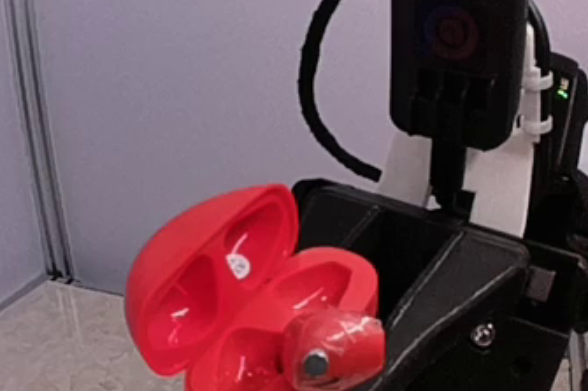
For the lid at pixel 216,253, is its width over 5 centimetres? True or false?
False
How far does the camera sit from the lid at pixel 216,253?
~11.3 centimetres
